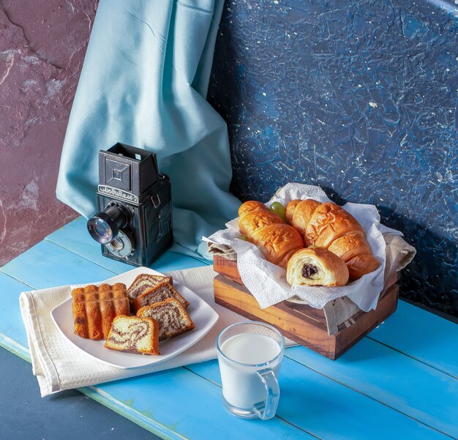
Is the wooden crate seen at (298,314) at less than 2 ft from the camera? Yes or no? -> no
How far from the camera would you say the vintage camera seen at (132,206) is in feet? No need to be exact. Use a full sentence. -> From where the picture was taken, the vintage camera seen at (132,206) is about 5 ft away.
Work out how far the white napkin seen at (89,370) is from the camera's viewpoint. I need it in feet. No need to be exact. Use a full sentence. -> The white napkin seen at (89,370) is at a depth of 4 ft.
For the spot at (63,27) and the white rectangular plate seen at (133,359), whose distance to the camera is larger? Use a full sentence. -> Given the spot at (63,27) and the white rectangular plate seen at (133,359), the farther one from the lens is the spot at (63,27).
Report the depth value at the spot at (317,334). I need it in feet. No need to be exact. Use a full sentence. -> The spot at (317,334) has a depth from the camera of 5 ft.
